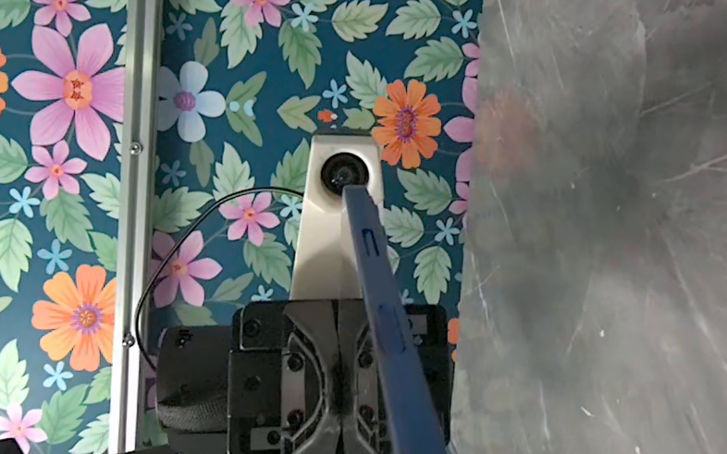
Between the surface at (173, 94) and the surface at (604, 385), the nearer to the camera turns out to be the surface at (604, 385).
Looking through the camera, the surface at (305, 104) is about 0.798 m away.
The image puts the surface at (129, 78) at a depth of 0.747 m.
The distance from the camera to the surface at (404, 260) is 0.833 m.
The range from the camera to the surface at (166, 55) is 0.780 m.
